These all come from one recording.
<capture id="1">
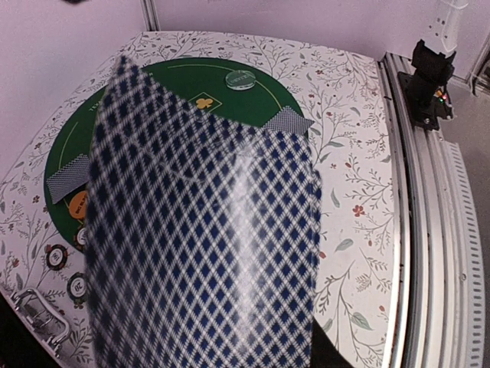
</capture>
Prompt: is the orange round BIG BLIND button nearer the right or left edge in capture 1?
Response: left

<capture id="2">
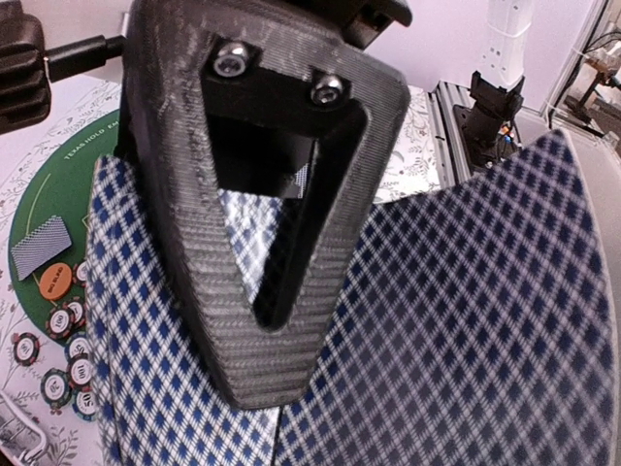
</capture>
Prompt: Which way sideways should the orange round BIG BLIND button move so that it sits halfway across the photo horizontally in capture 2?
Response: right

